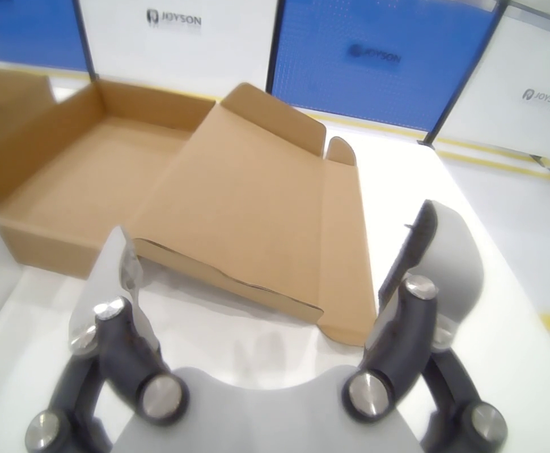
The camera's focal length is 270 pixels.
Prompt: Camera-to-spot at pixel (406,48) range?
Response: 194 cm.

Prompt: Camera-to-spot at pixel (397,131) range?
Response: 246 cm.

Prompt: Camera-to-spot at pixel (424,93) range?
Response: 218 cm.

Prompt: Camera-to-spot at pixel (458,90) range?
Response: 214 cm.

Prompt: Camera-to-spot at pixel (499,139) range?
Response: 244 cm.

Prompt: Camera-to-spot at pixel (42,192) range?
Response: 34 cm.

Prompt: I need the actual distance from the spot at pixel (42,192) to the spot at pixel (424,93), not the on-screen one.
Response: 261 cm.

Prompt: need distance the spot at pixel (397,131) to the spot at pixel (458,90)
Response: 56 cm.

